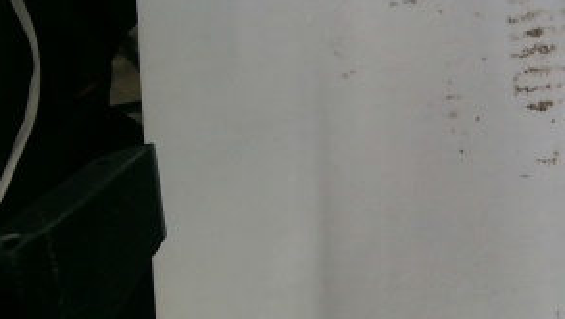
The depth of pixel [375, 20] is 24.1 cm.
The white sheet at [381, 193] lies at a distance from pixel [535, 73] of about 11.8 cm.
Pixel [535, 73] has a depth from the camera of 23.4 cm.
